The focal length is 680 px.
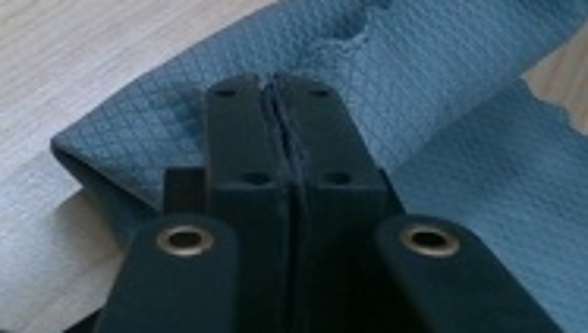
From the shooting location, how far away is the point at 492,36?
0.136 metres

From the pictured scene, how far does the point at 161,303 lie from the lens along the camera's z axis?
63 mm

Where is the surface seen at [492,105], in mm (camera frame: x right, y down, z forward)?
(53, -17, 193)

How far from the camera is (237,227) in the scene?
79 millimetres

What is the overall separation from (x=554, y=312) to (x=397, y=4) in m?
0.080

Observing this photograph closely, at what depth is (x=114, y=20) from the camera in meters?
0.173

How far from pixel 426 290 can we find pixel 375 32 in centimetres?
6.6

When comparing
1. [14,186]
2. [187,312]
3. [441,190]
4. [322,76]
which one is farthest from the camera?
[441,190]

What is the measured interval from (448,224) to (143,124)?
52mm

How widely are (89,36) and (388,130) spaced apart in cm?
8.8

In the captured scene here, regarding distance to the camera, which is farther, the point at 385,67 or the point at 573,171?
the point at 573,171

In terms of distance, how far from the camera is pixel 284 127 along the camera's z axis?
0.093 m

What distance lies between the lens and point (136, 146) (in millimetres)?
105

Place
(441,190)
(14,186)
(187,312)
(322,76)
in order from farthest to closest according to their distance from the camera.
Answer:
(441,190)
(14,186)
(322,76)
(187,312)

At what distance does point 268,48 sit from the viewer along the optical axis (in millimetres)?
126

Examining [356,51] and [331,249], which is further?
[356,51]

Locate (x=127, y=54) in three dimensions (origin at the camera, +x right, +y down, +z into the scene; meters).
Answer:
(-0.042, -0.028, 0.169)

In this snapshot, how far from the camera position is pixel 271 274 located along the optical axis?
80mm

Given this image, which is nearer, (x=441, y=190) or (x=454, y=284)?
(x=454, y=284)

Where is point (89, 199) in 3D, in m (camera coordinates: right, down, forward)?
(-0.045, 0.007, 0.147)

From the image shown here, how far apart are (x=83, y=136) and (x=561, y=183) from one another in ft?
0.423

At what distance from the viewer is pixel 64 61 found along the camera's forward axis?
0.531 ft
